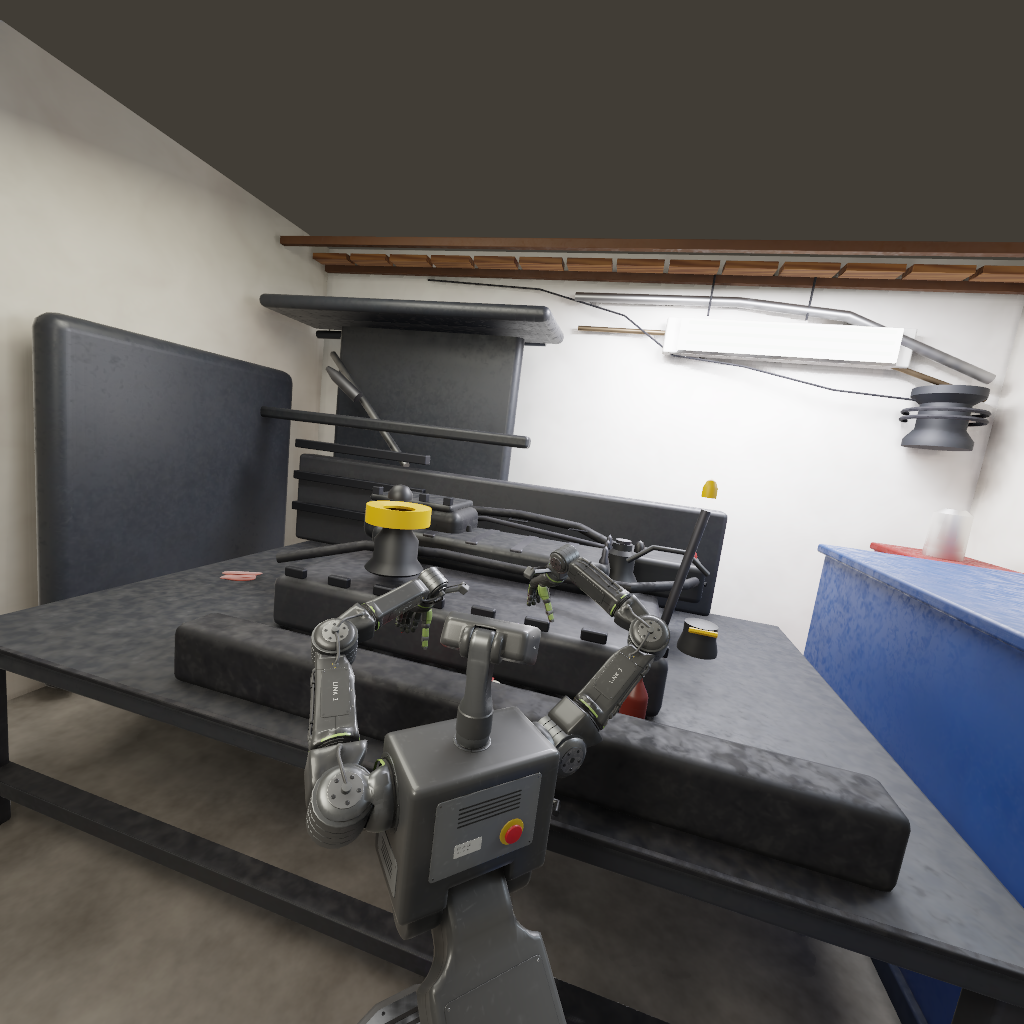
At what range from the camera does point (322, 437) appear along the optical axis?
14.574ft

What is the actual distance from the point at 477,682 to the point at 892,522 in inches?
148.48

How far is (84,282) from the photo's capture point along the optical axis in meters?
2.469

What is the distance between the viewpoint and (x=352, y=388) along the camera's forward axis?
11.462ft

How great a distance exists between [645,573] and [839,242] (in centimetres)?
232.7

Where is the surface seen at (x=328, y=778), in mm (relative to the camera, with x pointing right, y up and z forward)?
(-293, -425, 737)

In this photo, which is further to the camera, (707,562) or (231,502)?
(231,502)

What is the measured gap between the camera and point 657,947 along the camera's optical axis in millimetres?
1578

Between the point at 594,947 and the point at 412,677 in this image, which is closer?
the point at 412,677

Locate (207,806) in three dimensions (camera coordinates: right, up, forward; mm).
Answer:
(-1267, -1225, 1922)

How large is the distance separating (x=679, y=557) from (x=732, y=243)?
2027 millimetres

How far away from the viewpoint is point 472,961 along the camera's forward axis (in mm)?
746

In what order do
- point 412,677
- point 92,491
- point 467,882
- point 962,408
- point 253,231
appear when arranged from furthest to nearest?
point 253,231 > point 962,408 > point 92,491 > point 412,677 > point 467,882

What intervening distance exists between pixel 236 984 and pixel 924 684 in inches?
93.08

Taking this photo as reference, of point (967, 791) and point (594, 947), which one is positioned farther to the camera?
point (594, 947)

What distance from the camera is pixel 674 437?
3633mm

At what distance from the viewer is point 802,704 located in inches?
70.05

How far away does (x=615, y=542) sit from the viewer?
85.10 inches

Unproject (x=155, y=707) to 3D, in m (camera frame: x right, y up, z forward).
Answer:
(-1.028, -0.564, 1.333)

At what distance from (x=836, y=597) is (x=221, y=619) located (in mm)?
2702

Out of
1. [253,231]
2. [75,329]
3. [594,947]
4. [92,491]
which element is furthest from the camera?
[253,231]

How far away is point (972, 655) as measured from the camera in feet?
4.616

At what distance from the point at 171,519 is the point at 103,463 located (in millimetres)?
517
